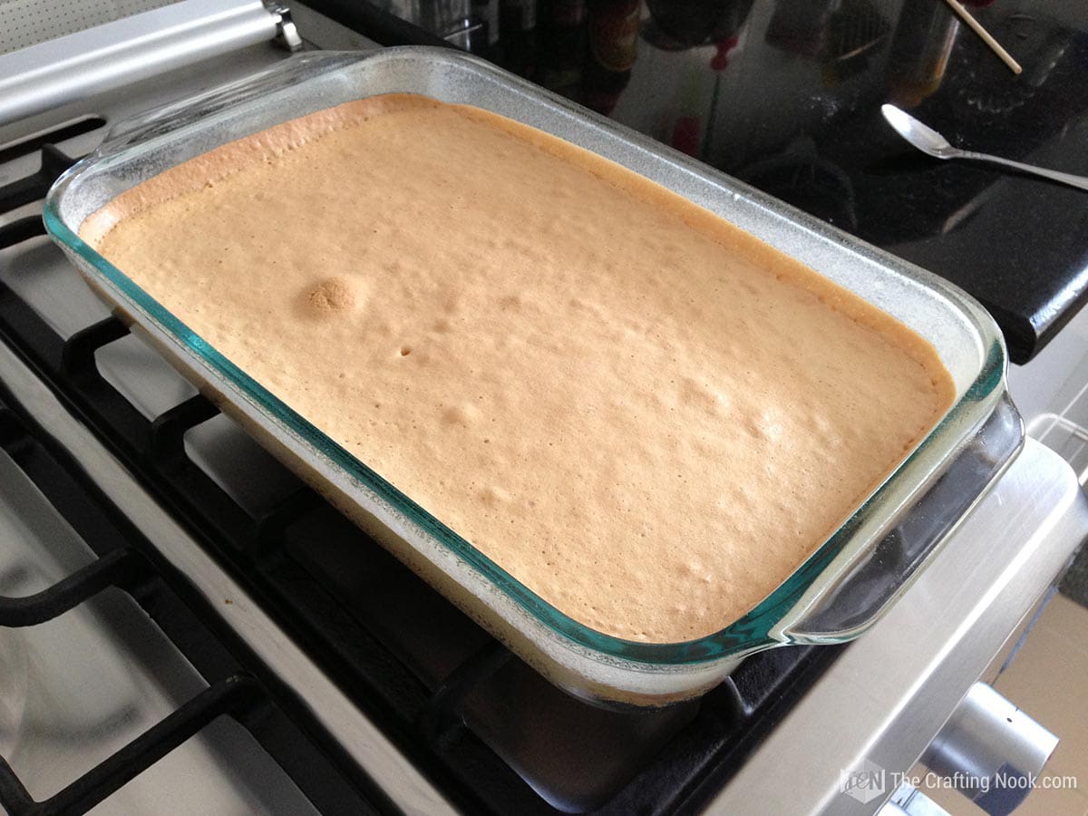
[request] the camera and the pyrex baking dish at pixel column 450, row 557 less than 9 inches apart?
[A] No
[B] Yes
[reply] [A]
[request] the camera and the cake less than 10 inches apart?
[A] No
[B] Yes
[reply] [A]
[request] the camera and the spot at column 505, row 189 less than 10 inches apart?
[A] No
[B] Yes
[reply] [A]
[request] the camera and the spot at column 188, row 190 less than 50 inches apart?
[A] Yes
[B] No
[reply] [A]
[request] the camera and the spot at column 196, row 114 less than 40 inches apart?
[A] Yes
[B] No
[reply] [A]
